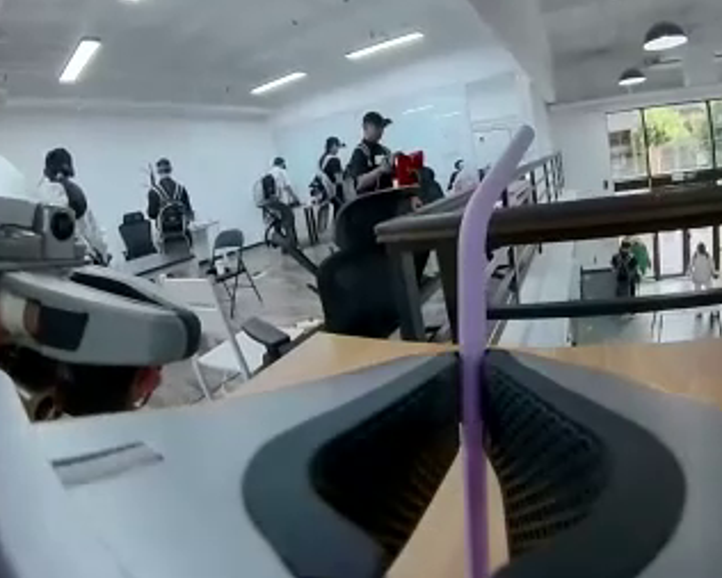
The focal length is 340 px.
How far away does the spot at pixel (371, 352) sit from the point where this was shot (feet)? 2.7
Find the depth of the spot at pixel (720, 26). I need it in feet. 8.3
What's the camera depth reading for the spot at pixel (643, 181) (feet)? 15.5
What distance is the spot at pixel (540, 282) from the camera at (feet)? 7.9
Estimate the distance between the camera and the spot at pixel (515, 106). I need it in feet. 13.9
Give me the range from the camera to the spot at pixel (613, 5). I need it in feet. 10.0
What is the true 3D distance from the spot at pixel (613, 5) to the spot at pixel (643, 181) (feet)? 11.0
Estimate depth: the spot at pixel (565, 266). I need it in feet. 8.8
